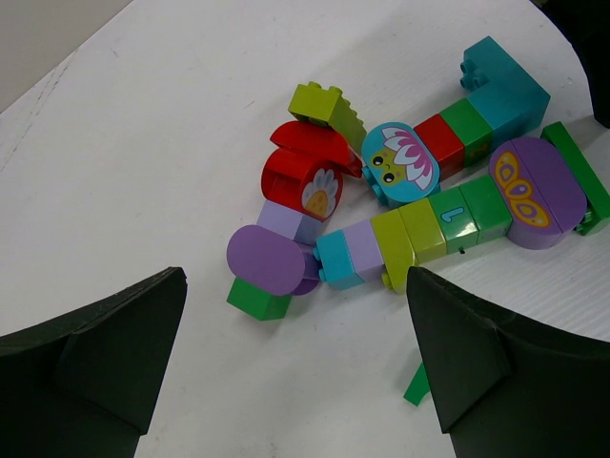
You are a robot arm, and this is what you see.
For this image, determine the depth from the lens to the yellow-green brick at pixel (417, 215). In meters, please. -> Roughly 0.229 meters.
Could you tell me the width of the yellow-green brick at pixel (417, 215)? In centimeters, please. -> Best guess: 1.9 centimeters.
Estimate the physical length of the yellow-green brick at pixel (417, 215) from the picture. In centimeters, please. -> I'd guess 3.8 centimeters.
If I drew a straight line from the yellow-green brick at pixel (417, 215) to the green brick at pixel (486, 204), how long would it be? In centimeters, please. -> 3.9 centimeters or so.
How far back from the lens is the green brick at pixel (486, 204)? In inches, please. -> Looks like 8.6 inches.
